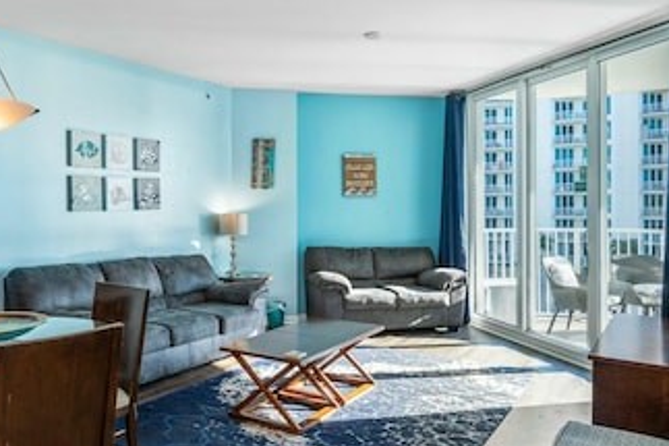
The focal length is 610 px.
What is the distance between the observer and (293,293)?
22.3ft

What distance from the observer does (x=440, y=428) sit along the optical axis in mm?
3706

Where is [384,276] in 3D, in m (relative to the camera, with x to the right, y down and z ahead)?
(0.51, 0.59, 6.85)

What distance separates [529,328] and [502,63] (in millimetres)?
2467

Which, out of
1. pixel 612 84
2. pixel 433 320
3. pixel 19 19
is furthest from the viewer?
pixel 433 320

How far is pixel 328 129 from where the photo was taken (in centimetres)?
703

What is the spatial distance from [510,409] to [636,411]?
111cm

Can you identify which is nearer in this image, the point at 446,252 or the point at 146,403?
the point at 146,403

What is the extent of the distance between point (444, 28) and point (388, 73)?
1.49 metres

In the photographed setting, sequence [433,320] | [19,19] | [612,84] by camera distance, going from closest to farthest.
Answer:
[19,19], [612,84], [433,320]

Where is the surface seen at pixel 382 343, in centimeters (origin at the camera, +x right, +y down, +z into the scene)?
(42, 114, 594)

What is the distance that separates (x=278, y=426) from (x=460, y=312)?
3415 mm

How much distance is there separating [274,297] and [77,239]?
8.08ft

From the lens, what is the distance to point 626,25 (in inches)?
186

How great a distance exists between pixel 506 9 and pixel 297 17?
1358 mm

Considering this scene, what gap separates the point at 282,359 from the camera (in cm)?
355

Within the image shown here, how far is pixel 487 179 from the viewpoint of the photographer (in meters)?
6.81

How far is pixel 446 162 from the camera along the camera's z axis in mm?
6990

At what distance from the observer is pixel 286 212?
22.3ft

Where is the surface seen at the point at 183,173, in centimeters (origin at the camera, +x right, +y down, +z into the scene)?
(-152, -50, 593)

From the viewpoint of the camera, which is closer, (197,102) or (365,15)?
(365,15)

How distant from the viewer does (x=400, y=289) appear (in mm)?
6454
